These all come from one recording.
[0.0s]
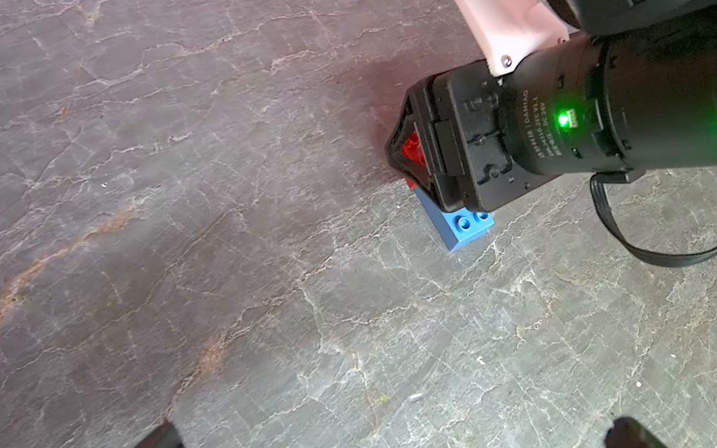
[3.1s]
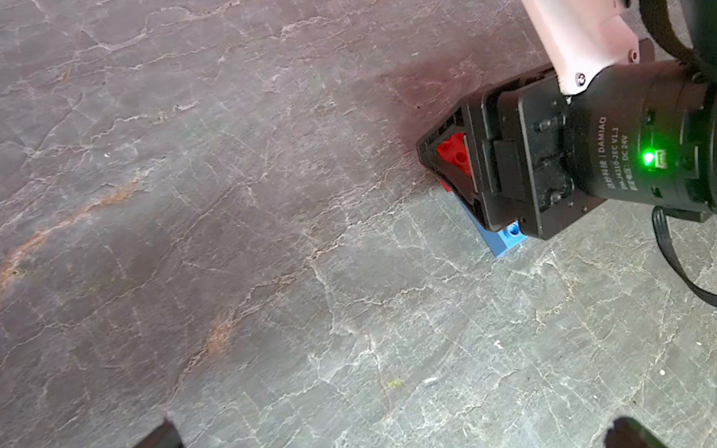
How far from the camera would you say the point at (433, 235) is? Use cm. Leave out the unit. 28.1
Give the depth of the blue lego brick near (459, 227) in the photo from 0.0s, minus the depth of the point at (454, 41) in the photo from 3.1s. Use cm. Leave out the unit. -6.1
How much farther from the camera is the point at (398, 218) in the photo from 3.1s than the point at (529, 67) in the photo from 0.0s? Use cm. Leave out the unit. 9.7
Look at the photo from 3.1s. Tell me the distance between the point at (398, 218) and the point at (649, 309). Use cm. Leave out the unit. 18.3
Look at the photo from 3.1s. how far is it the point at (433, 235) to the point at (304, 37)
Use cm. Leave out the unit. 17.0
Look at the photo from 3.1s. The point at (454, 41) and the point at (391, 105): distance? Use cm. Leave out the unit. 8.5
